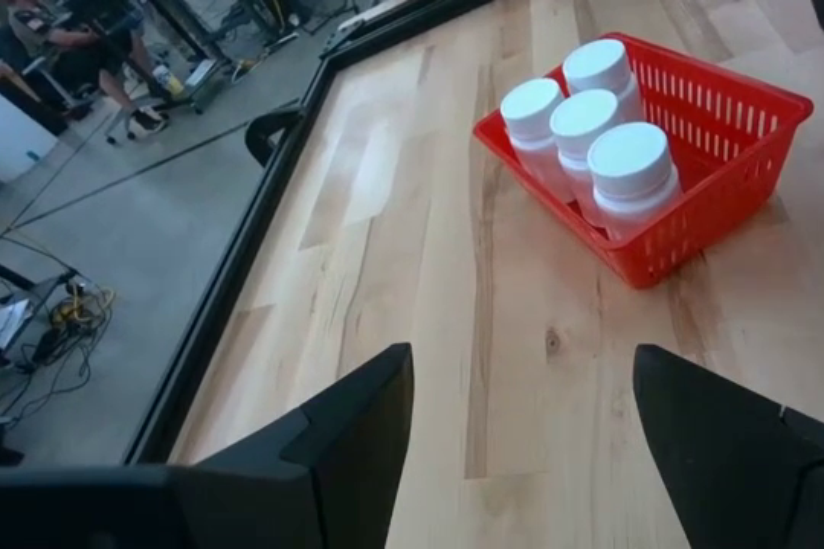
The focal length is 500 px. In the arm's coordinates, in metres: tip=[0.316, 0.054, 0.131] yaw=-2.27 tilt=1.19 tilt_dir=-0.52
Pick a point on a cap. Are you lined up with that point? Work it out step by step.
Cap: at (586, 115)
Going straight down, the gripper lands at: (643, 544)
Offset right in the image ≈ 0.029 m (as if seen from straight overhead; perspective puts the point's pixel left of the landing spot)
Offset up in the image ≈ 0.169 m
Image right, in the arm's axes = (cos(yaw), sin(yaw)) = (cos(-2.27), sin(-2.27)) = (-0.644, -0.765)
Image up, in the arm's axes = (-sin(yaw), cos(yaw)) = (0.765, -0.644)
Move = offset right × image right + offset up × image up = 0.029 × (-0.644, -0.765) + 0.169 × (0.765, -0.644) = (0.111, -0.131) m
Target = tip + move = (0.316, 0.054) + (0.111, -0.131) = (0.427, -0.077) m
Length of the move = √(0.111² + (-0.131)²) = 0.172 m
Lined up (within 0.02 m)? 0.172 ≥ 0.02, so no
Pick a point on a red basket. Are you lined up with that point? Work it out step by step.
Red basket: at (728, 116)
Going straight down, the gripper lands at: (643, 544)
Offset right in the image ≈ 0.097 m
Offset up in the image ≈ 0.178 m
Image right, in the arm's axes = (cos(yaw), sin(yaw)) = (cos(-2.27), sin(-2.27)) = (-0.644, -0.765)
Image up, in the arm's axes = (-sin(yaw), cos(yaw)) = (0.765, -0.644)
Move = offset right × image right + offset up × image up = 0.097 × (-0.644, -0.765) + 0.178 × (0.765, -0.644) = (0.074, -0.189) m
Target = tip + move = (0.316, 0.054) + (0.074, -0.189) = (0.390, -0.135) m
Length of the move = √(0.074² + (-0.189)²) = 0.203 m
Lined up (within 0.02 m)? 0.203 ≥ 0.02, so no
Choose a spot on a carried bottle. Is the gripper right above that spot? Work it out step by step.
Carried bottle: at (595, 69)
Going straight down, the gripper lands at: (643, 544)
Offset right in the image ≈ 0.041 m (as if seen from straight overhead; perspective puts the point's pixel left of the landing spot)
Offset up in the image ≈ 0.207 m
Image right, in the arm's axes = (cos(yaw), sin(yaw)) = (cos(-2.27), sin(-2.27)) = (-0.644, -0.765)
Image up, in the arm's axes = (-sin(yaw), cos(yaw)) = (0.765, -0.644)
Move = offset right × image right + offset up × image up = 0.041 × (-0.644, -0.765) + 0.207 × (0.765, -0.644) = (0.132, -0.165) m
Target = tip + move = (0.316, 0.054) + (0.132, -0.165) = (0.448, -0.111) m
Length of the move = √(0.132² + (-0.165)²) = 0.211 m
Lined up (within 0.02 m)? 0.211 ≥ 0.02, so no
